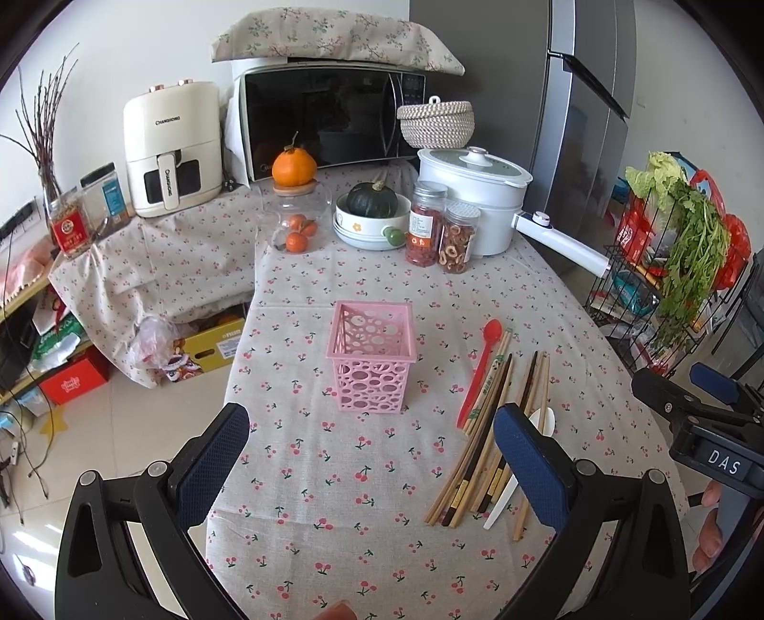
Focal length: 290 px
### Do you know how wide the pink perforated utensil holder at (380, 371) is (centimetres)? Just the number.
7.6

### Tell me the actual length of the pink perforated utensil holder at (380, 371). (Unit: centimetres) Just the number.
12.0

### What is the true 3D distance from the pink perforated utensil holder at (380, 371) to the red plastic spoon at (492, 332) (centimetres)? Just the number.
22.3

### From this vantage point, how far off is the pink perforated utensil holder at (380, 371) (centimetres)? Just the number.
26.5

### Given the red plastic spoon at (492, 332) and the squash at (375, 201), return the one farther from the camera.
squash

